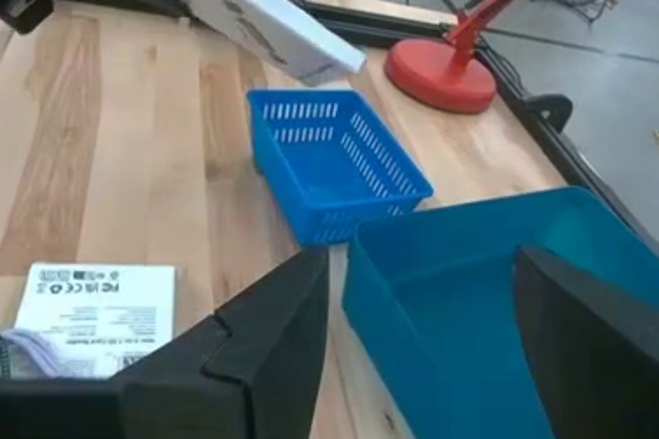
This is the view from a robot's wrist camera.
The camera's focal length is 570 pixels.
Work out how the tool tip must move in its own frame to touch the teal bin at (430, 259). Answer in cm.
right by 3.7, down by 17.3, forward by 30.4
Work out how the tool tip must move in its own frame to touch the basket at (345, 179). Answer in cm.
left by 3.4, down by 14.2, forward by 40.0
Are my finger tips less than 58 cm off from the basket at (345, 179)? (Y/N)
Y
